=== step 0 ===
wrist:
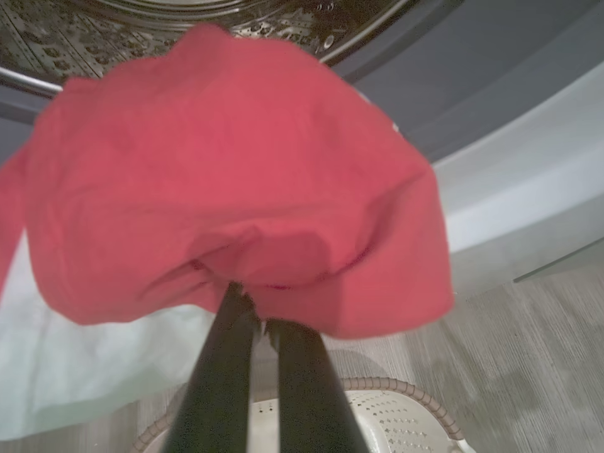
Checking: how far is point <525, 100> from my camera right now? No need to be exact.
12 cm.

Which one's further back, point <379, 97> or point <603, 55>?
Point <379, 97>.

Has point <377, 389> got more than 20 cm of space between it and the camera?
Yes.

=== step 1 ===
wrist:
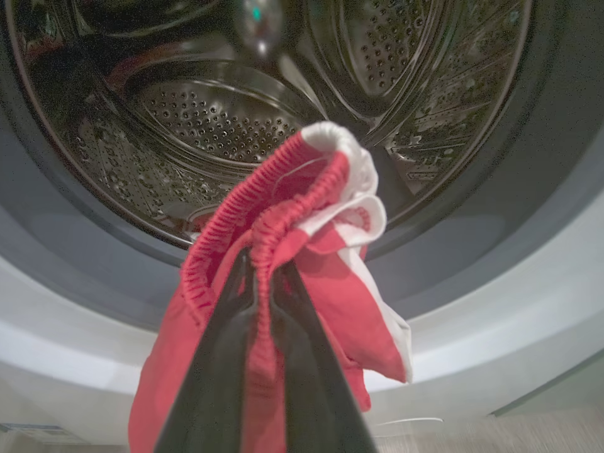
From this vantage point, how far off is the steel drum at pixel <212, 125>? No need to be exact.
50 cm.

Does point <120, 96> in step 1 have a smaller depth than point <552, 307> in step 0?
Yes.

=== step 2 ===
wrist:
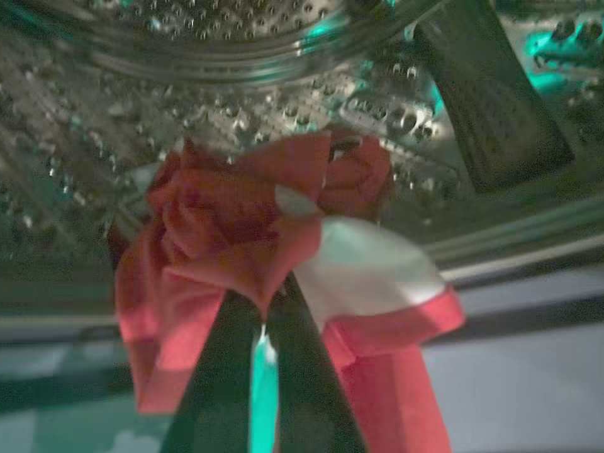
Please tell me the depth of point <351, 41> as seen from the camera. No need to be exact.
33 cm.

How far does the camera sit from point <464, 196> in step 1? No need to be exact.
23 cm.

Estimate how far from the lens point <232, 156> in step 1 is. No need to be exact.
54 cm.

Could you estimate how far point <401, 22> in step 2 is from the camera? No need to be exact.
32 cm.

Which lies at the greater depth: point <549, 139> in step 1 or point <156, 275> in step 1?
Point <156, 275> in step 1.

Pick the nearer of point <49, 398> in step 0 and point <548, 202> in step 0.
Point <49, 398> in step 0.

